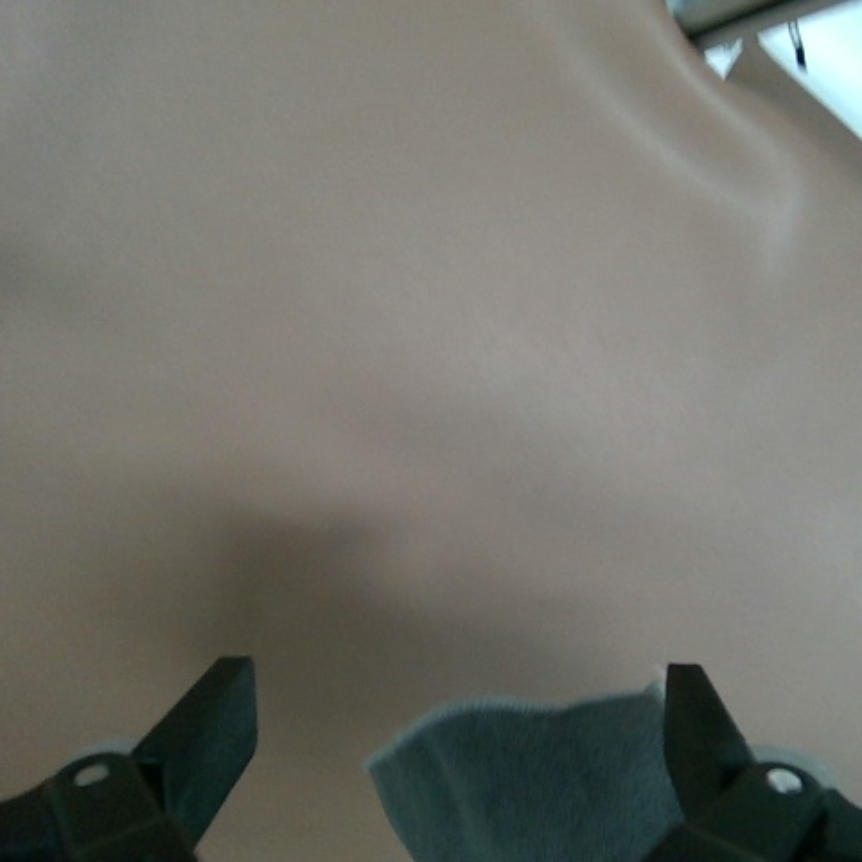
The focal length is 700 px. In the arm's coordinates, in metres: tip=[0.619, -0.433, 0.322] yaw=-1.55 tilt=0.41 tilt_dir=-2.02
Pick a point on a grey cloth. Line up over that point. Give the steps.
Grey cloth: at (496, 780)
Where the gripper would land: (309, 414)
Gap right in the picture: about 0.023 m
Gap up in the picture: about -0.062 m
Picture right, in the arm's axes = (cos(yaw), sin(yaw)) = (cos(-1.55), sin(-1.55)) = (0.021, -1.000)
Picture up, in the arm's axes = (-sin(yaw), cos(yaw)) = (1.000, 0.021)
Move = gap right * picture right + gap up * picture up = 0.023 * (0.021, -1.000) + (-0.062) * (1.000, 0.021) = (-0.062, -0.024) m
Target = tip + move = (0.619, -0.433) + (-0.062, -0.024) = (0.557, -0.457) m
Length of the move = sqrt((-0.062)^2 + (-0.024)^2) = 0.066 m
Already lined up (within 0.02 m)? 0.066 >= 0.02, so no
